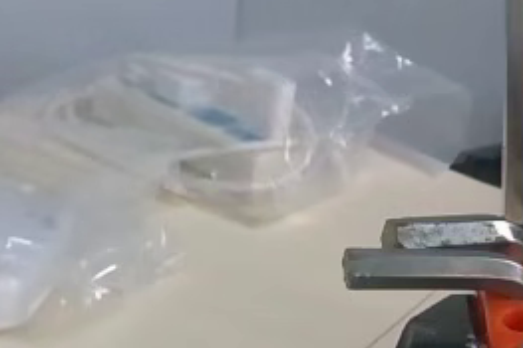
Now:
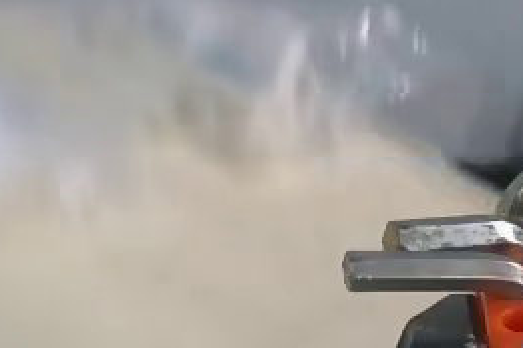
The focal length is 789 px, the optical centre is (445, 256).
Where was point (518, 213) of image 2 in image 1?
on the gripper
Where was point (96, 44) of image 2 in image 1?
[96, 125]
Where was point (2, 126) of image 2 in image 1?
[22, 229]
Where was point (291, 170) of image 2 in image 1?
[299, 209]
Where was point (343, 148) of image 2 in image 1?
[346, 175]
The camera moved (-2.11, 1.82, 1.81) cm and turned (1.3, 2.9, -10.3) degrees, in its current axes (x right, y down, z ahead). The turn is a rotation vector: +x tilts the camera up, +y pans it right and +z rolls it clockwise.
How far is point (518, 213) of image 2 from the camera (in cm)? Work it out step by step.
In image 1: it moves with the camera, so can't triangulate
Estimated depth ≈ 9.4 cm
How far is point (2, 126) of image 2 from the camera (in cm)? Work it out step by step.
In image 1: (22, 229)
Lens distortion: too large to triangulate
Estimated depth ≈ 39.6 cm
